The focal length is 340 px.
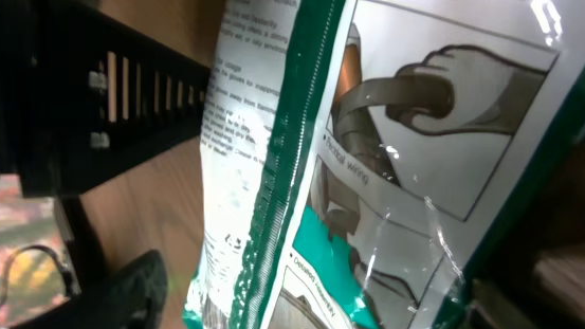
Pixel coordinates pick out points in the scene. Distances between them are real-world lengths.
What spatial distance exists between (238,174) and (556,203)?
107 millimetres

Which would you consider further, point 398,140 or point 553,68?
point 398,140

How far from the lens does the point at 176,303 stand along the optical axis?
25.1cm

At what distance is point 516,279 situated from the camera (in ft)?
0.285

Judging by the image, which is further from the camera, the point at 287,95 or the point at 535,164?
the point at 287,95

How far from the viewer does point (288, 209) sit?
12.6 cm

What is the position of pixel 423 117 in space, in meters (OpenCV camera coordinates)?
(0.034, -0.012, 0.087)

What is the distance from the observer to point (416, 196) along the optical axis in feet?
0.300

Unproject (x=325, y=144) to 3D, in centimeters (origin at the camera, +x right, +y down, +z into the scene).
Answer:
(1.1, -0.6, 10.9)

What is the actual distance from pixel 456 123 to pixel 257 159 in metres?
0.076

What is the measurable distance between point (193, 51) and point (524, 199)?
170 millimetres

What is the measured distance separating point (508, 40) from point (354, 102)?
4.0cm

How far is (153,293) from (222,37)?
0.102 metres

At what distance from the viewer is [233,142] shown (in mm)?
143

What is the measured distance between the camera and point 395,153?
93 millimetres

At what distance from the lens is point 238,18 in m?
0.136

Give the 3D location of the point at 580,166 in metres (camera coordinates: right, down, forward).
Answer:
(0.064, 0.000, 0.074)

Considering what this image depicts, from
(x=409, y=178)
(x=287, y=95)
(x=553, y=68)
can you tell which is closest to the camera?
(x=553, y=68)

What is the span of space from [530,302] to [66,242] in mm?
477

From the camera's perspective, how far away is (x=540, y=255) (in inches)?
3.24

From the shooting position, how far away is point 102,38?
112 millimetres

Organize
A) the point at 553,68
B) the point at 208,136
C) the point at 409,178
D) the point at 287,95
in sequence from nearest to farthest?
the point at 553,68 < the point at 409,178 < the point at 287,95 < the point at 208,136

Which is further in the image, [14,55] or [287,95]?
[287,95]
